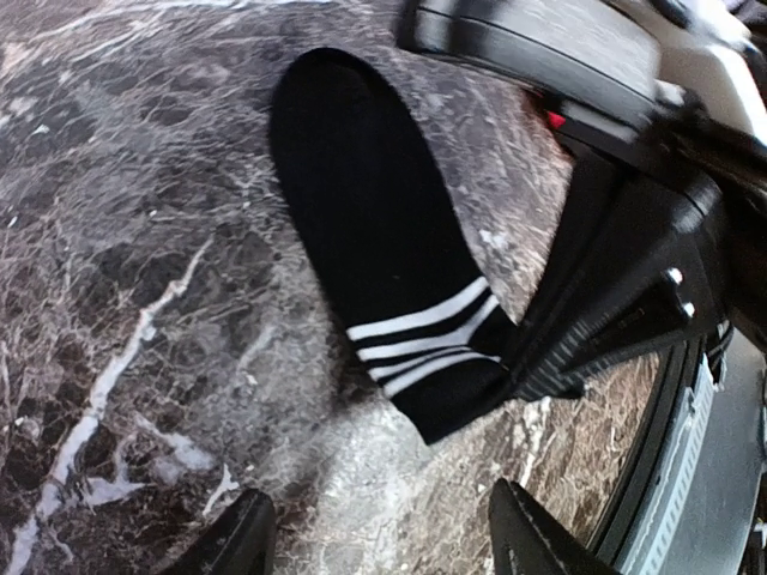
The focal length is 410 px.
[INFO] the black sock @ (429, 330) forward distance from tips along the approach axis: 7.1 centimeters
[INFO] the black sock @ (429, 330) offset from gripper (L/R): right 1.8 centimeters
